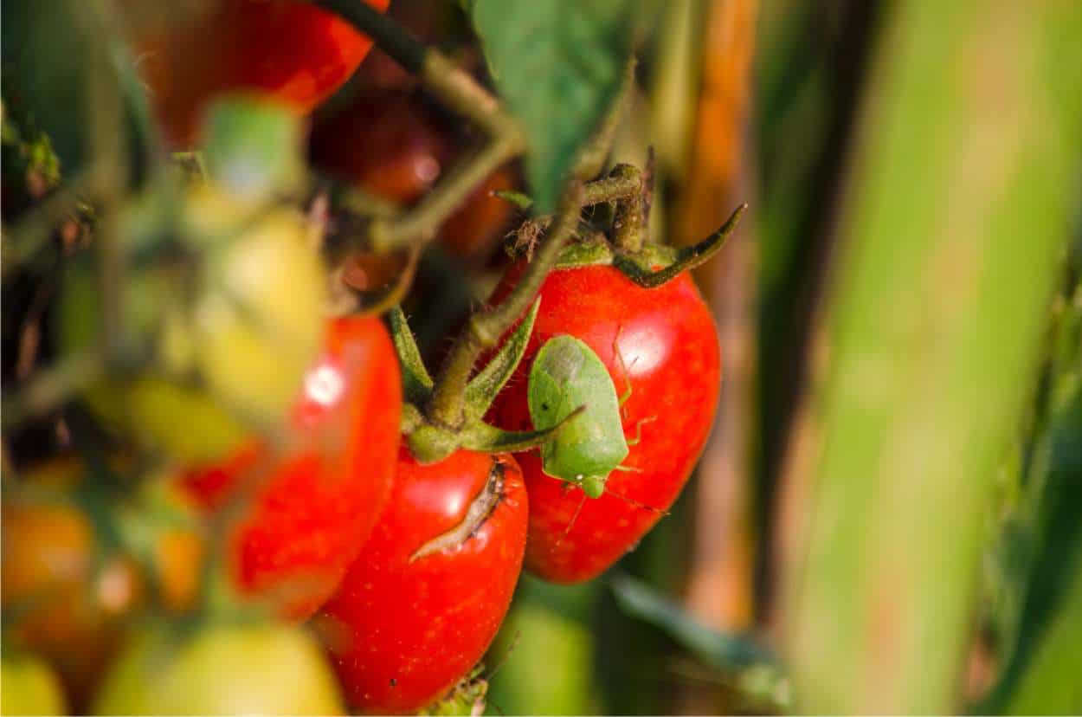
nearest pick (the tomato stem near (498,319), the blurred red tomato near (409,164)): The tomato stem.
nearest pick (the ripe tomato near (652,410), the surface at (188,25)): The surface at (188,25).
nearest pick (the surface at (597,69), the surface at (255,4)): The surface at (597,69).
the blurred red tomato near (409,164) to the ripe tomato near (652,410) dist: 5 cm.
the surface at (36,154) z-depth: 14 cm.
